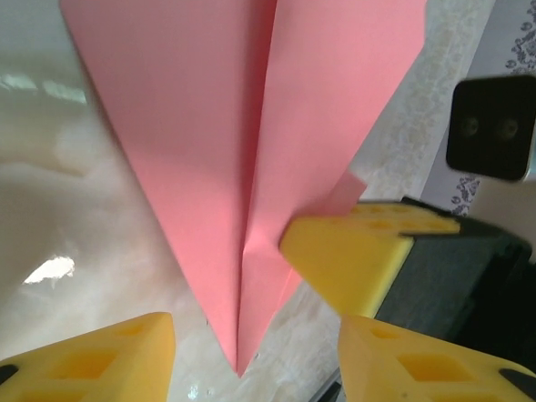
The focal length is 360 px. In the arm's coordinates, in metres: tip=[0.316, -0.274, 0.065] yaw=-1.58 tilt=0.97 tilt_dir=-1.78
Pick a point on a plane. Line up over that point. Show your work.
Plane: pixel (197, 134)
Spot straight below the gripper: (132, 253)
Gap right in the picture: about 0.028 m
Gap up in the picture: about 0.033 m
Picture right, in the arm's axes = (cos(yaw), sin(yaw)) = (cos(-1.58), sin(-1.58)) = (-0.009, -1.000)
Picture up, in the arm's axes = (-sin(yaw), cos(yaw)) = (1.000, -0.009)
Move = gap right * picture right + gap up * picture up = 0.028 * (-0.009, -1.000) + 0.033 * (1.000, -0.009) = (0.033, -0.028) m
Target = tip + move = (0.316, -0.274) + (0.033, -0.028) = (0.349, -0.302) m
Length of the move = sqrt(0.033^2 + (-0.028)^2) = 0.043 m
Already lined up (within 0.02 m)? 0.043 >= 0.02, so no
